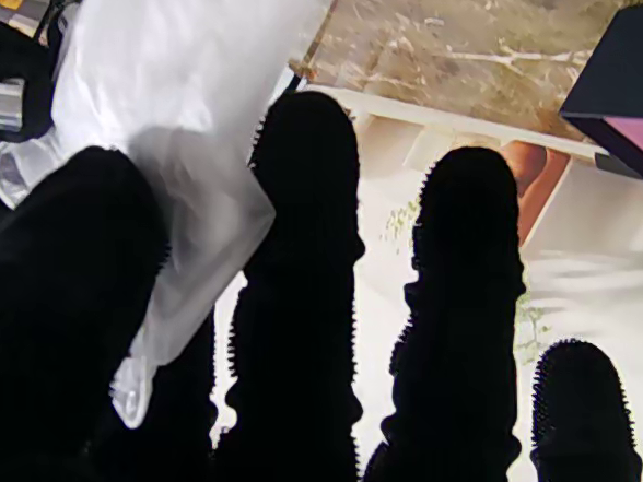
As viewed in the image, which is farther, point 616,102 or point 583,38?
point 583,38

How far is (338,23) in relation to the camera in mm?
690

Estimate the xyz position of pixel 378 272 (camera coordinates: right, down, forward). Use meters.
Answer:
(0.084, 0.048, 0.925)

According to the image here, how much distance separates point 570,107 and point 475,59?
237mm

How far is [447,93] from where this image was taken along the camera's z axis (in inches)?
29.42

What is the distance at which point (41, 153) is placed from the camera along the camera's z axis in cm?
16.0

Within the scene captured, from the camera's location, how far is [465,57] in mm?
606

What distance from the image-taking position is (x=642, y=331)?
2.155ft

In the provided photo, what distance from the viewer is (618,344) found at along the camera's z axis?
0.667 metres

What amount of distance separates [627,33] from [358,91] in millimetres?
600

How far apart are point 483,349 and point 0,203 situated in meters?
0.161

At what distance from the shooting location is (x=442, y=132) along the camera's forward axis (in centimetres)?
93.2

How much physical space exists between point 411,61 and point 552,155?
0.226 m

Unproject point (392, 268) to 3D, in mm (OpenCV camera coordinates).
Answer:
(101, 41, 909)

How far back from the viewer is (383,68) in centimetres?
76.9

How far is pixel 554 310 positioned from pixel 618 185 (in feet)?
0.515

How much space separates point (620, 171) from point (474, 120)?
0.607 feet

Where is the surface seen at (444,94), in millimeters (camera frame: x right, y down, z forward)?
(147, -179, 763)

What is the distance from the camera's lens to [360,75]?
33.72 inches
